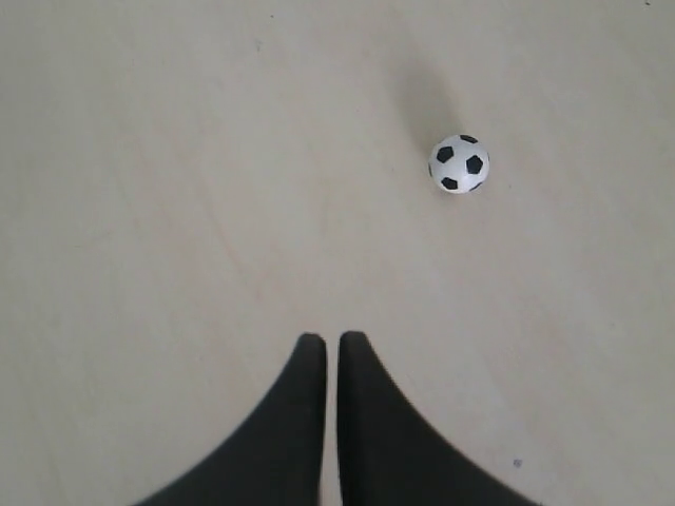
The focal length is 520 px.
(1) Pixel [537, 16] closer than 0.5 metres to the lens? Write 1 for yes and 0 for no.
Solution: 1
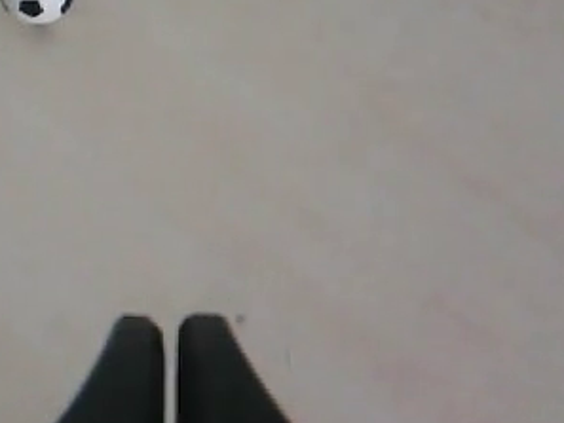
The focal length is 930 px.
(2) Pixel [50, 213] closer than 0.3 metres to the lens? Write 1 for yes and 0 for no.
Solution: 0
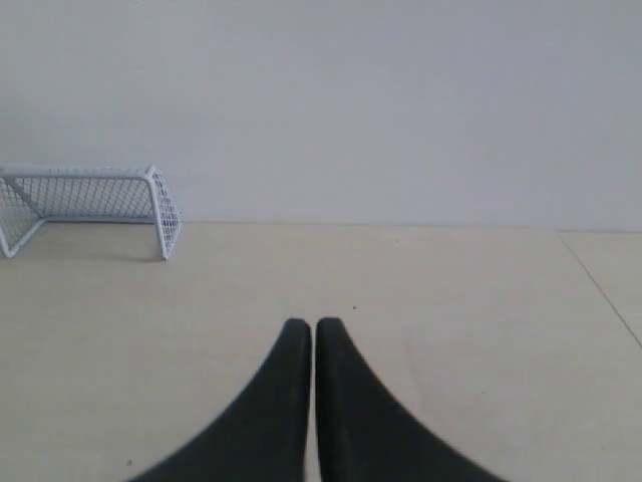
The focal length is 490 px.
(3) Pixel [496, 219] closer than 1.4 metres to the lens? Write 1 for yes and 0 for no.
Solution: 1
